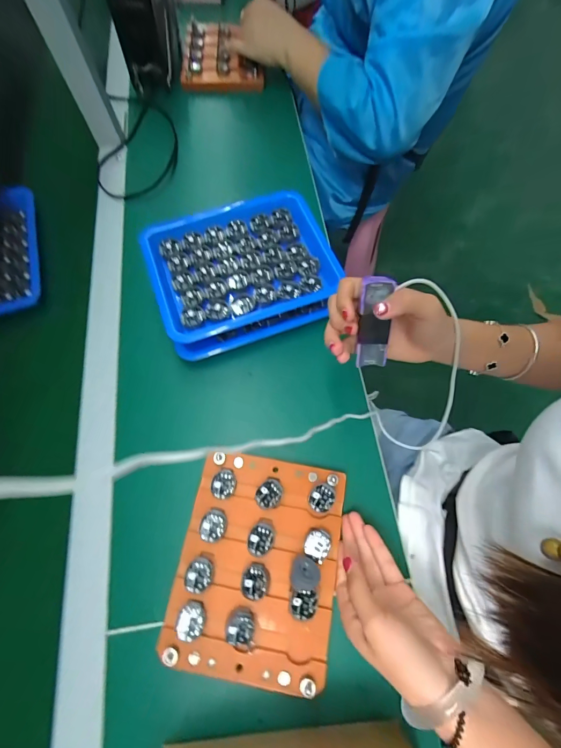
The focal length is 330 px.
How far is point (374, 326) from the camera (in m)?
0.287
